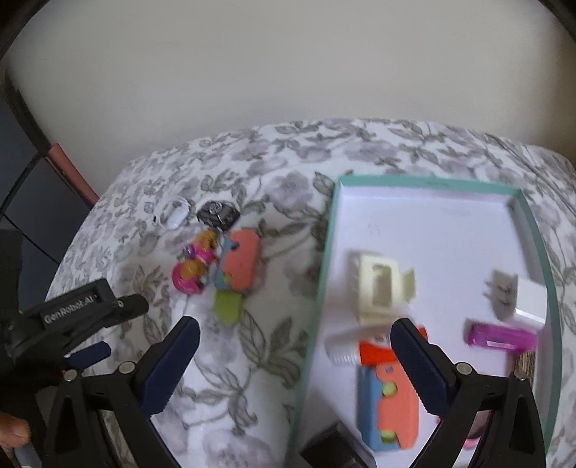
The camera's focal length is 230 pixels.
Relative to the camera, the spot at (334, 271) sits at a depth of 21 cm.
Relative to the camera, the spot at (256, 408) sits at a depth of 16 cm.
Relative to the camera, the spot at (183, 302) sits at a depth of 25 cm.
Relative to the camera, the spot at (172, 189) sits at a depth of 42 cm.
Relative to the camera, the spot at (202, 187) sits at a depth of 38 cm.
Relative to the camera, the spot at (367, 93) sits at a depth of 35 cm.
The estimated depth of the spot at (234, 288) from the camera is 22 cm.
